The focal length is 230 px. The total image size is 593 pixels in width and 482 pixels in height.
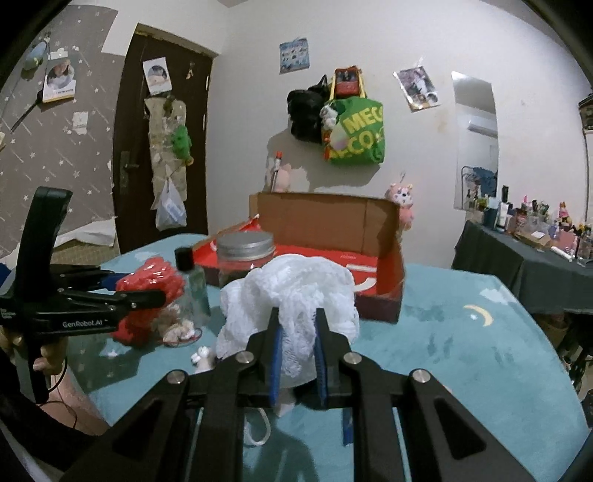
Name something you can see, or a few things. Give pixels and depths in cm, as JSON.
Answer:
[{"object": "white puff", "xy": [293, 297], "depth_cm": 11.2}]

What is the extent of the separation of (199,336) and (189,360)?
4.0 centimetres

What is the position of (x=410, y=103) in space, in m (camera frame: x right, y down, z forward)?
(0.642, -0.873, 0.952)

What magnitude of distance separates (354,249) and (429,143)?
0.984m

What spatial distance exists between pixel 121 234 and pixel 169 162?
0.541 m

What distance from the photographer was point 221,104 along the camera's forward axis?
1.360 metres

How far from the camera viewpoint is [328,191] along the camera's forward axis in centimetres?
131.6

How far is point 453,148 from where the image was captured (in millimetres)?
949

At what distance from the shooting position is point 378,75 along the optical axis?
952mm

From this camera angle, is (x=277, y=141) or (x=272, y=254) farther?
(x=277, y=141)

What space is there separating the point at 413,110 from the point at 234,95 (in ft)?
3.985

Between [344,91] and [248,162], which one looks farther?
[248,162]

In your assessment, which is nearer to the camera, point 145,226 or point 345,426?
point 345,426

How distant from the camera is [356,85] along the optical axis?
0.946 metres

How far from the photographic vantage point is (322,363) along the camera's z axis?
0.242 ft

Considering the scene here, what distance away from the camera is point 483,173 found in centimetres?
91.1

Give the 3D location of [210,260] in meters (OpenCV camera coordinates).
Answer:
(-0.168, 0.006, 0.419)

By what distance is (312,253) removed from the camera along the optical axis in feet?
1.759
